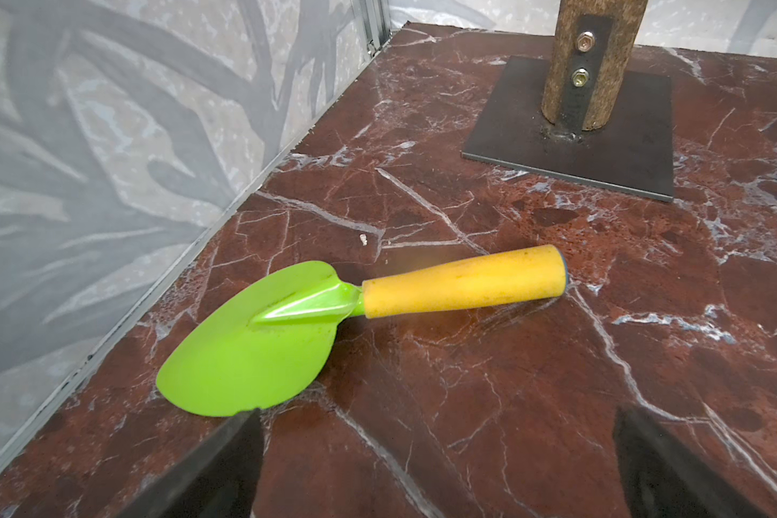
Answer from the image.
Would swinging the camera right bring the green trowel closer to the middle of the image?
no
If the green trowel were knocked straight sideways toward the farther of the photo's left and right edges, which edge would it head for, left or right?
right
